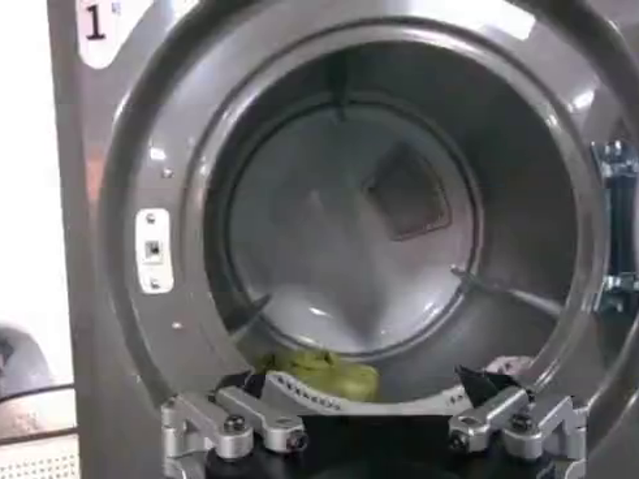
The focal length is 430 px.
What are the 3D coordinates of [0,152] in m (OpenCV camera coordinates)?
(-0.071, -0.019, 0.099)

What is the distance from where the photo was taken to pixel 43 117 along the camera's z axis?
0.098 metres

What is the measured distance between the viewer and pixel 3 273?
0.330 ft

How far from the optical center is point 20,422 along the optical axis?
0.254 feet

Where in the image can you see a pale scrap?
(509, 366)

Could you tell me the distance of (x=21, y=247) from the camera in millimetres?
100

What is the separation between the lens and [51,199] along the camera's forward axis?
0.325 ft

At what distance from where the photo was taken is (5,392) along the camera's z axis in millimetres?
99

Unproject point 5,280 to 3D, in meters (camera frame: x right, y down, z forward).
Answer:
(-0.071, 0.009, 0.101)

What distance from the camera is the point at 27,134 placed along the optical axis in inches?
3.86

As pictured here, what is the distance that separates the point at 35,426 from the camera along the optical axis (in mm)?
78

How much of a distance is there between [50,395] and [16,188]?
1.86 inches
